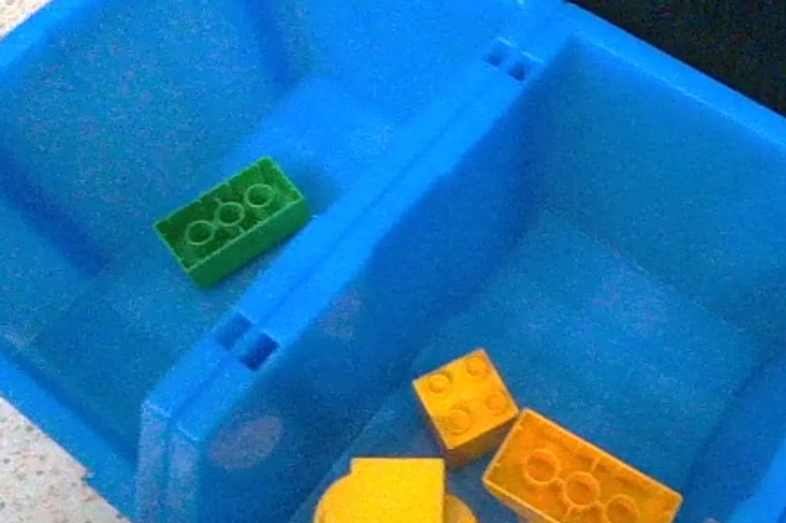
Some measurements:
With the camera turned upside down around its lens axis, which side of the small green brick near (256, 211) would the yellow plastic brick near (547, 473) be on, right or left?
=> left
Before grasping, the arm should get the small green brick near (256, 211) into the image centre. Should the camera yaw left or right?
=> left
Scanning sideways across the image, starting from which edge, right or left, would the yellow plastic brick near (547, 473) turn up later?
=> left
